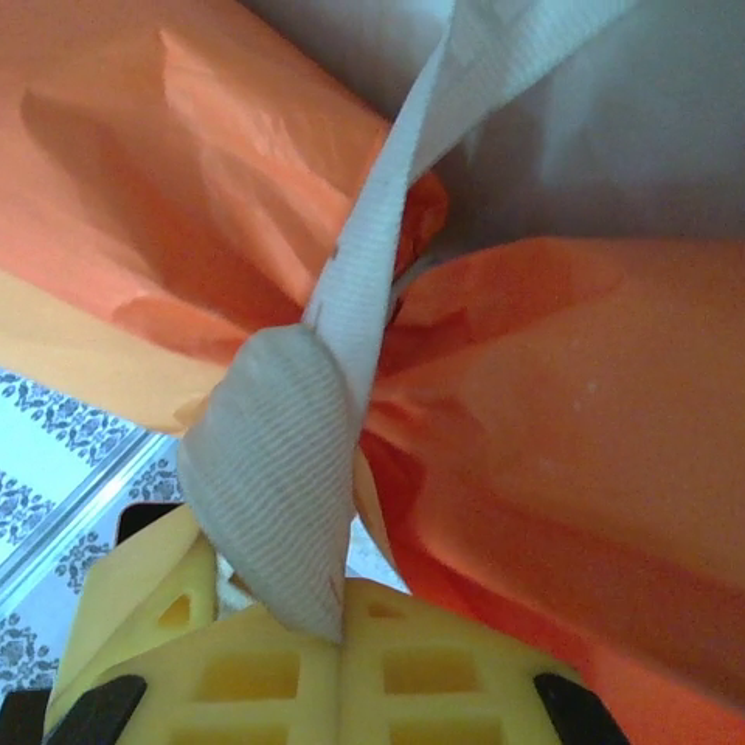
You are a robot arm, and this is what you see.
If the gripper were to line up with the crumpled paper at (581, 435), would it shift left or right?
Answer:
Right
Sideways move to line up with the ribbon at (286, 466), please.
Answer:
Left by 6 mm
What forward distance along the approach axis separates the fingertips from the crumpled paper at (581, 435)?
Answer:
9 mm
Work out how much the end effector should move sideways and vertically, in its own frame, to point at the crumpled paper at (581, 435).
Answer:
Right by 36 mm, then up by 26 mm
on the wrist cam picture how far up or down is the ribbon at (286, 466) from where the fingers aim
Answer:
Up by 32 mm
